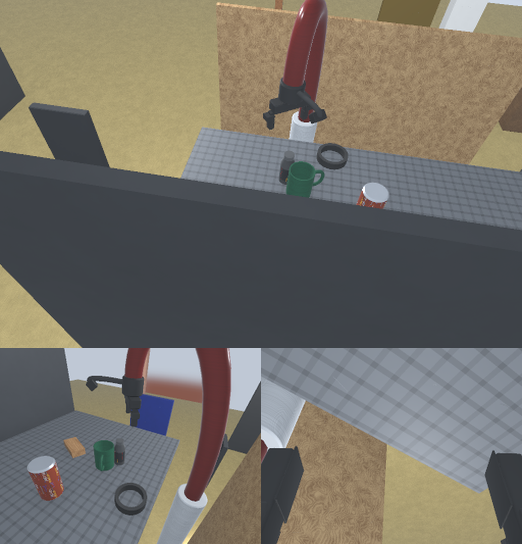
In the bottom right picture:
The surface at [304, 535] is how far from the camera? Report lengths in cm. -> 57.8 centimeters.
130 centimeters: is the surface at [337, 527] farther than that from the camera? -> No.
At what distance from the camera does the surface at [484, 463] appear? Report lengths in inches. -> 16.9 inches.
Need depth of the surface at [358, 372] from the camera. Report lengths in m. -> 0.321 meters.
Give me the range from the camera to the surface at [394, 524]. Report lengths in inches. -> 94.0 inches.
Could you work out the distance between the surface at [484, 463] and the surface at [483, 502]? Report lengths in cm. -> 183.5 centimeters.
